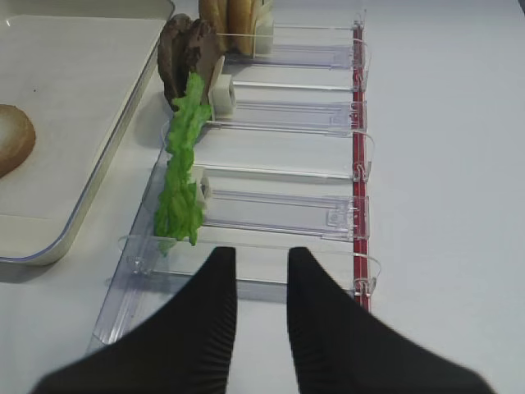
The lateral shift required before the jaws line up with the red strip is 0.084 metres to the right.
